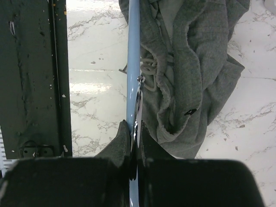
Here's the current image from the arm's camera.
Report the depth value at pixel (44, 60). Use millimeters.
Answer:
roughly 316 millimeters
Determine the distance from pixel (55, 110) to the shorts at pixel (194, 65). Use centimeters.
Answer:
roughly 28.0 centimeters
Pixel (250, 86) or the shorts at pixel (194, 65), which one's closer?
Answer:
the shorts at pixel (194, 65)
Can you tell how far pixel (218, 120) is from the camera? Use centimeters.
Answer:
roughly 37.7 centimeters
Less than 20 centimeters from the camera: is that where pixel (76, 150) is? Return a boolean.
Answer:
false
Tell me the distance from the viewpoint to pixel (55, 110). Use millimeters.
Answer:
roughly 343 millimeters
